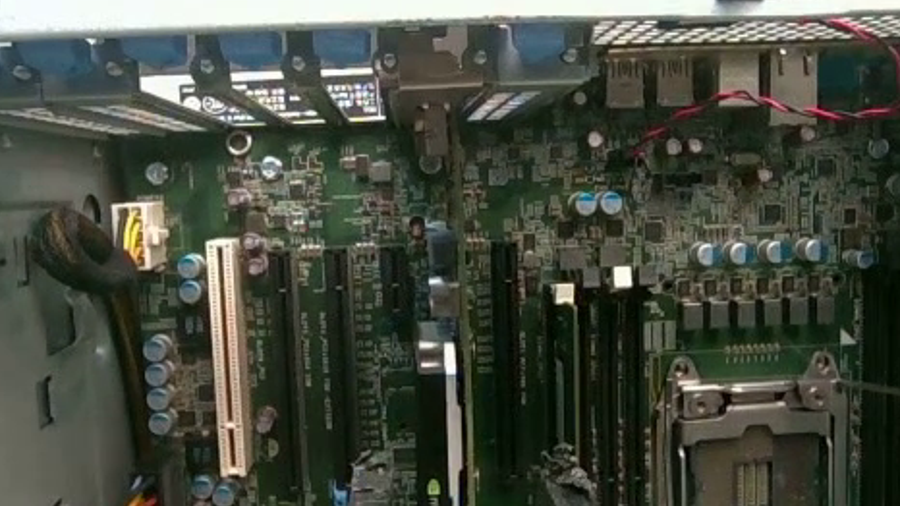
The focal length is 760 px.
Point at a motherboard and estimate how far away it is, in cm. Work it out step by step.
Pixel: (607, 300)
Opposite edges: (180, 449), (869, 321)
Apparent size = √((869 - 180)² + (449 - 321)²) = 701 px
Physical size ≈ 26.8 cm
Distance from the camera = focal length · physical size / apparent size = 760 · 26.8 / 701 = 29.1 cm
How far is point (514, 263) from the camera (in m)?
0.28
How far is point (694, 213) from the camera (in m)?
0.29
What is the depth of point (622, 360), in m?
0.29
